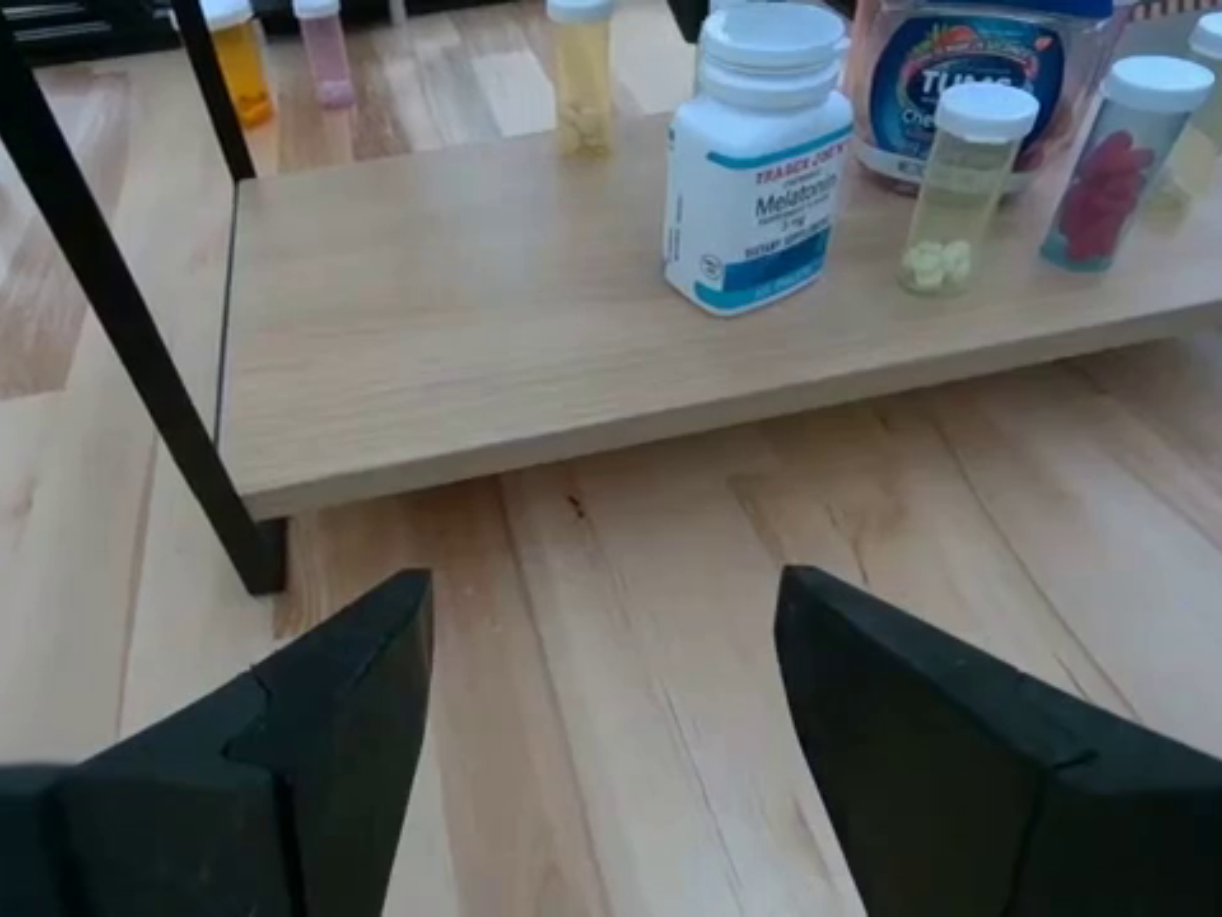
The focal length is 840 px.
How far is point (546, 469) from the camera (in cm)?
29.6
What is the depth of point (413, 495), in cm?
29.0
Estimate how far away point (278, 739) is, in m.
0.06
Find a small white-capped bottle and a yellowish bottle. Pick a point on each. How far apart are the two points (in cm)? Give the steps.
Small white-capped bottle: at (762, 131), depth ≈ 23.4 cm
Yellowish bottle: at (581, 110), depth ≈ 35.3 cm
Offset in the image plane ≈ 7.2 cm
Depth offset = 35.3 - 23.4 = 11.9 cm
Straight-line distance = sqrt(offset in the image plane^2 + depth offset^2) = sqrt(7.2^2 + 11.9^2) = 13.9 cm
